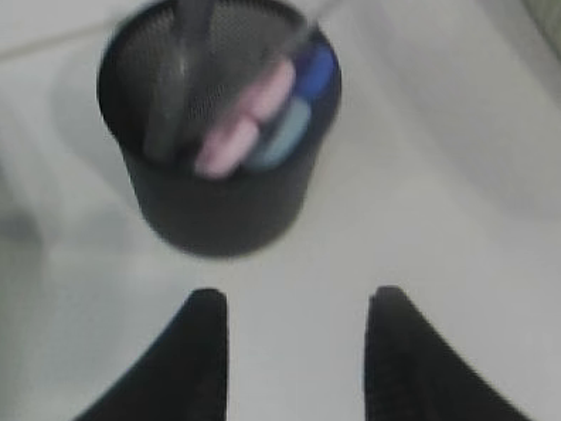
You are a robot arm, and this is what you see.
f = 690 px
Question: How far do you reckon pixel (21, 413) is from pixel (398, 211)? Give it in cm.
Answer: around 18.5 centimeters

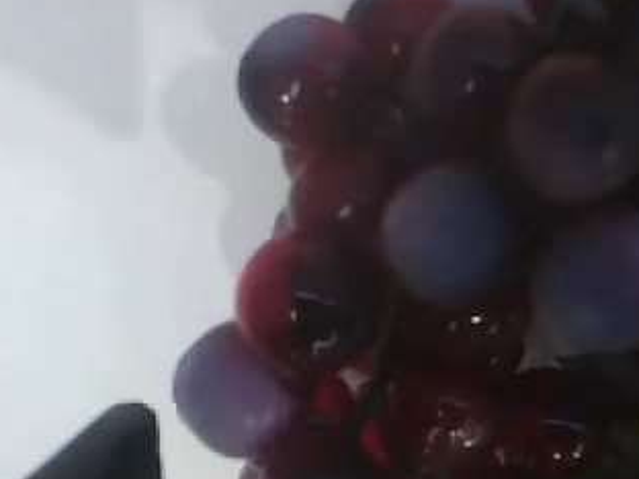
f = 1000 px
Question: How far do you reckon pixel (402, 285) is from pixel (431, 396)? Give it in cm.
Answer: around 1.9 centimeters

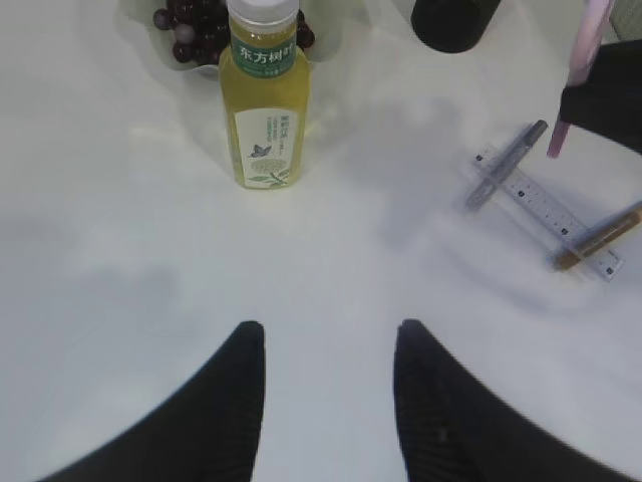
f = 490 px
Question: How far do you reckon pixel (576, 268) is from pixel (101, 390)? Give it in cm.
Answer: around 41.0 centimeters

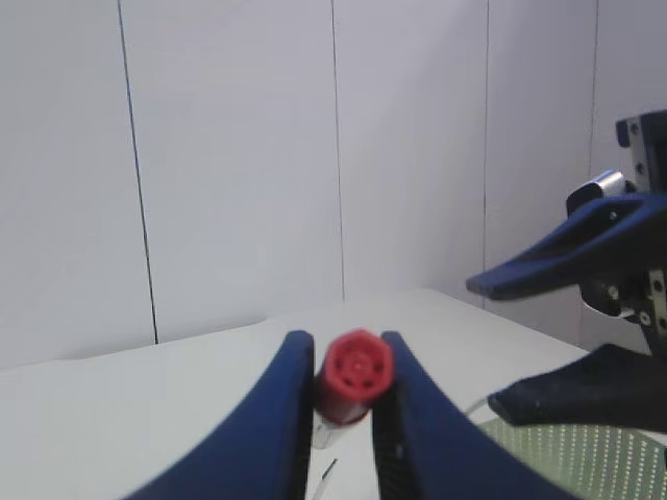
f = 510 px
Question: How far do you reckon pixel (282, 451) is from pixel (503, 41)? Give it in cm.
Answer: around 128.6 centimeters

